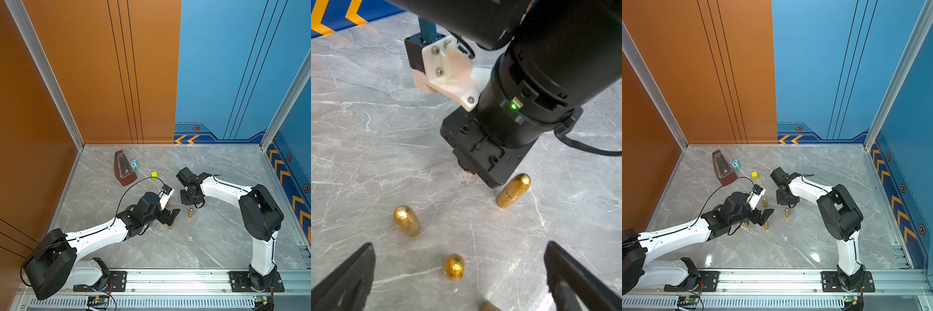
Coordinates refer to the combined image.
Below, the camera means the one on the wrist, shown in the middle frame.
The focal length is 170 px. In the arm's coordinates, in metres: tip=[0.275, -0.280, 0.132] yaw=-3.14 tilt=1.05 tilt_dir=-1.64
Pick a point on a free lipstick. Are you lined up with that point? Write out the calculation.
Free lipstick: pixel (454, 266)
Spot straight below the gripper: (454, 257)
Gap right in the image ≈ 0.000 m
Gap up in the image ≈ -0.006 m
Image right, in the arm's axes = (cos(yaw), sin(yaw)) = (cos(-3.14), sin(-3.14)) = (-1.000, -0.002)
Image up, in the arm's axes = (-sin(yaw), cos(yaw)) = (0.002, -1.000)
Move = gap right · image right + gap up · image up = 0.000 · (-1.000, -0.002) + (-0.006) · (0.002, -1.000) = (0.000, 0.006) m
New position = tip + move = (0.275, -0.280) + (0.000, 0.006) = (0.275, -0.274) m
Length of the move = √(0.000² + 0.006²) = 0.006 m
Lined up (within 0.02 m)? 0.006 < 0.02, so yes
